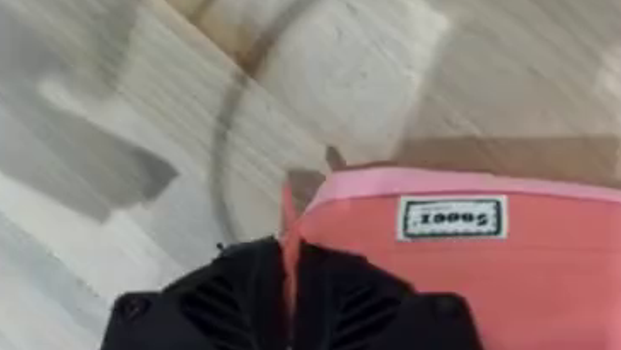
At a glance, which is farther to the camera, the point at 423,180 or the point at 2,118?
the point at 2,118

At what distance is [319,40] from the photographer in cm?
25.3

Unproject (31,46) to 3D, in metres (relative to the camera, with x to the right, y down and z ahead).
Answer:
(-0.125, -0.057, 0.279)

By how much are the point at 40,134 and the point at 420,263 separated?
0.188 meters

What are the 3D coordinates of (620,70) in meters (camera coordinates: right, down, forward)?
(0.112, -0.038, 0.234)

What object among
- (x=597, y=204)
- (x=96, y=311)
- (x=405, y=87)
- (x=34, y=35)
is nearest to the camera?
(x=597, y=204)

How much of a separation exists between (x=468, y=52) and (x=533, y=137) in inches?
1.63

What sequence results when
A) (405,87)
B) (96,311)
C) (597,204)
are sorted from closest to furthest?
1. (597,204)
2. (405,87)
3. (96,311)

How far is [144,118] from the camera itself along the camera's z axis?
0.907 ft

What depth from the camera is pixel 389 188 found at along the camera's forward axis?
22.5 cm

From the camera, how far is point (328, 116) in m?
0.260

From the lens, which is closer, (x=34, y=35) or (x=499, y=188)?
(x=499, y=188)

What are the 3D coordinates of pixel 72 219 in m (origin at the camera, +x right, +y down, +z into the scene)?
(-0.115, 0.022, 0.298)

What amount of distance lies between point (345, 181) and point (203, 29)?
0.295ft

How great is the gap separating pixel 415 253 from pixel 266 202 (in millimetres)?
84

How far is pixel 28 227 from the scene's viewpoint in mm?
304

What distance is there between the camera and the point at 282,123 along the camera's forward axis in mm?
264

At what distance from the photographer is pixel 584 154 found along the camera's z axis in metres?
0.243

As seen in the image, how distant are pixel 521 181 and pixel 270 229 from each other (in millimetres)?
110

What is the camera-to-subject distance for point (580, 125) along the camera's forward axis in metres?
0.241

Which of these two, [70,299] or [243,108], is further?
[70,299]

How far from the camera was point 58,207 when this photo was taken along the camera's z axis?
0.976ft

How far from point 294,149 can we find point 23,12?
13.5 cm
